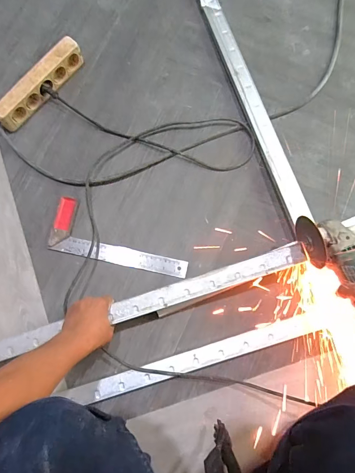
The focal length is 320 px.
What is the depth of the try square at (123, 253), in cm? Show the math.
Edges: (50, 230), (187, 262)
Actual span: about 30.9 cm
Span in pixels = sqrt((187 - 50)^2 + (262 - 230)^2) = 141 px
Distance from the camera = focal length * actual span / span in pixels = 320 * 30.9 / 141 = 70.1 cm
